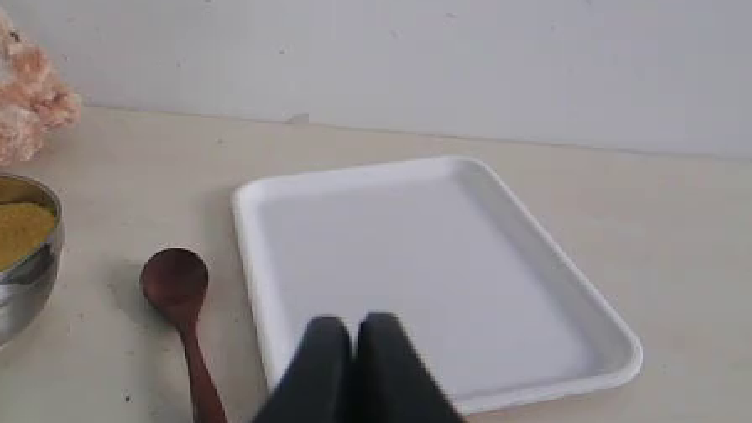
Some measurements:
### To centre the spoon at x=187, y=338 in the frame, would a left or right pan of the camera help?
Left

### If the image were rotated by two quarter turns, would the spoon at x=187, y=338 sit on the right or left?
Right

